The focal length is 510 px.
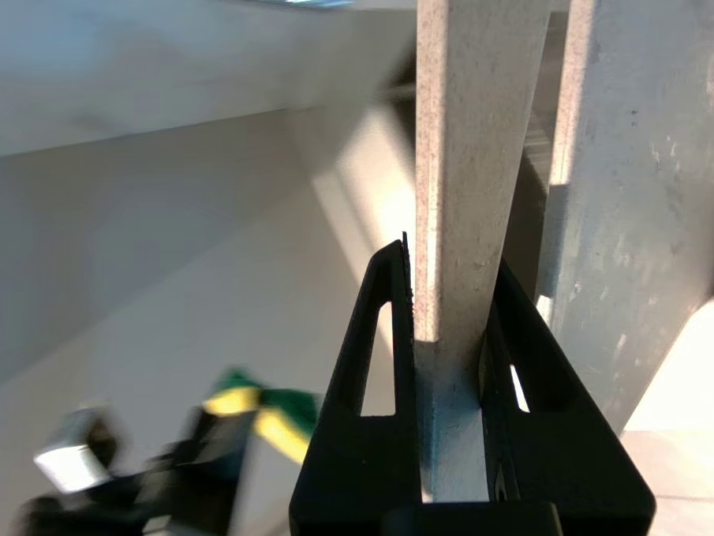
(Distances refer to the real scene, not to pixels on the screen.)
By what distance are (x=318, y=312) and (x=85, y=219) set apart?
364 mm

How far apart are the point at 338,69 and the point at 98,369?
0.564m

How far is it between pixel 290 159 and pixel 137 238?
31.3 centimetres

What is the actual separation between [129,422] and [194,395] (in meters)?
0.085

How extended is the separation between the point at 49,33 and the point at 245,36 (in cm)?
23.6

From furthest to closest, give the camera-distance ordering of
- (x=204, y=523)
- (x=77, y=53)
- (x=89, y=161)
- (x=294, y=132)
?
(x=294, y=132) > (x=89, y=161) > (x=77, y=53) > (x=204, y=523)

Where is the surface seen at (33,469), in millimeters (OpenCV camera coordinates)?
(-368, 230, 596)

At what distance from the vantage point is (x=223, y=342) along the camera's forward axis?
0.753 m

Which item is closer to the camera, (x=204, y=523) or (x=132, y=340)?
(x=204, y=523)

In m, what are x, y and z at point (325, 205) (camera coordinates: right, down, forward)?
(-0.055, -0.113, 0.937)

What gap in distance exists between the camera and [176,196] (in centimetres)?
80.9

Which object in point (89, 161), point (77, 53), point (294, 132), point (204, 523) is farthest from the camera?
point (294, 132)

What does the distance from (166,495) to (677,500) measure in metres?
1.657

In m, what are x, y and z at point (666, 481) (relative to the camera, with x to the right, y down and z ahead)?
(0.939, 0.647, 1.459)

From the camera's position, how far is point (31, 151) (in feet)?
2.417

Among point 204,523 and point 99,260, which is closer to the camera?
point 204,523

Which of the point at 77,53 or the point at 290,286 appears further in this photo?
the point at 290,286

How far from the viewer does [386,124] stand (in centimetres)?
74.7

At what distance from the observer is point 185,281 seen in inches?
30.01

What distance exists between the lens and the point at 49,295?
0.673 metres

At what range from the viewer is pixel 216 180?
85.4 cm

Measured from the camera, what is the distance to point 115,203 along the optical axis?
761 mm

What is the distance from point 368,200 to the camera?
876 mm
